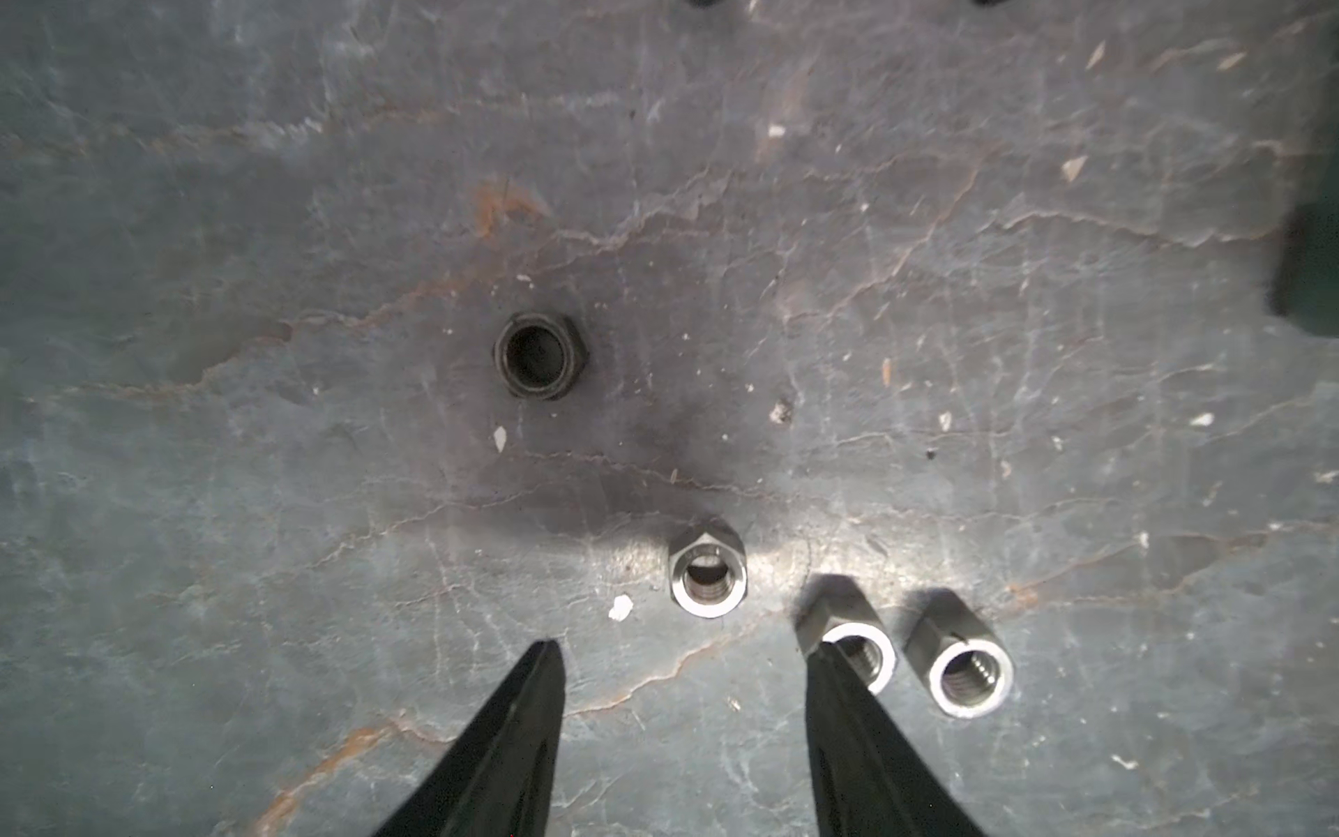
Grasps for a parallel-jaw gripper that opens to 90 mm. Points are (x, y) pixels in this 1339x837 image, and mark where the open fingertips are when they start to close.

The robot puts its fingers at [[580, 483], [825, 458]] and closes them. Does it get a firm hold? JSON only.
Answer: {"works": false, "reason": "misses"}

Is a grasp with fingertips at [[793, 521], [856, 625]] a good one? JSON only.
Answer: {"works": false, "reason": "misses"}

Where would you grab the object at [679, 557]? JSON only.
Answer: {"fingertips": [[631, 568], [781, 557]]}

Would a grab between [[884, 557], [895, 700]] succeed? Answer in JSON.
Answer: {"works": false, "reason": "slips"}

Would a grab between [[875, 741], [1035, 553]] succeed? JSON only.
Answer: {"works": true}

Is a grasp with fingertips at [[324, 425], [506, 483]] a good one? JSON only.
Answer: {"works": false, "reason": "misses"}

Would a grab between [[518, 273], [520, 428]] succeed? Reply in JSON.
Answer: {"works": true}

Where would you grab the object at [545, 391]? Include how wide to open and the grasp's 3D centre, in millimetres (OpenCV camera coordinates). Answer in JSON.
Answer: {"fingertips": [[522, 266], [567, 437]], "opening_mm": 45, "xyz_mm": [-36, -13, 127]}

